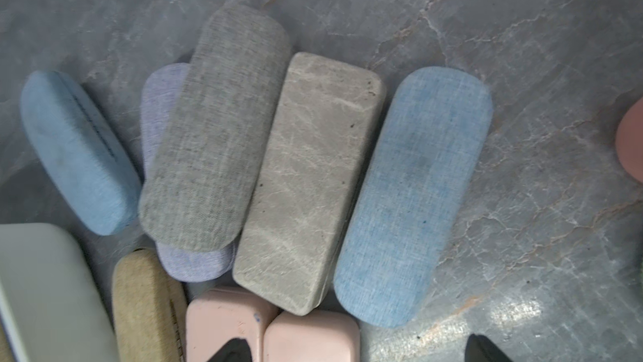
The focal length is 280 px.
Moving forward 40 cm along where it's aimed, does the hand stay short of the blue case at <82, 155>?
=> No.
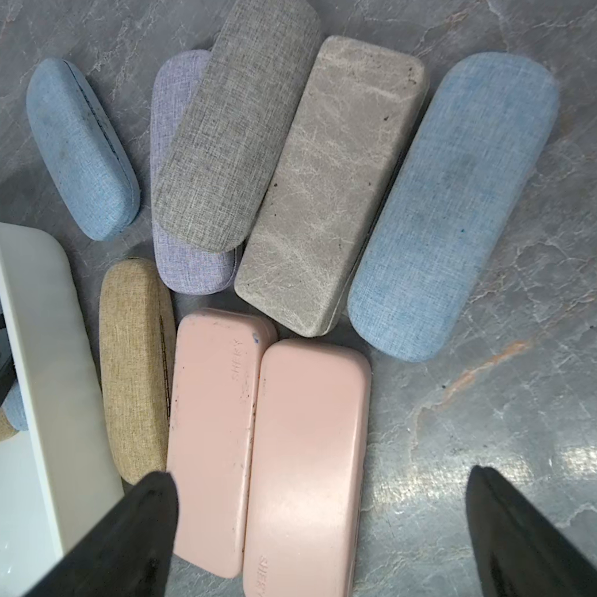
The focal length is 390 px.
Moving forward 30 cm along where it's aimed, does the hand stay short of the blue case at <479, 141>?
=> No.
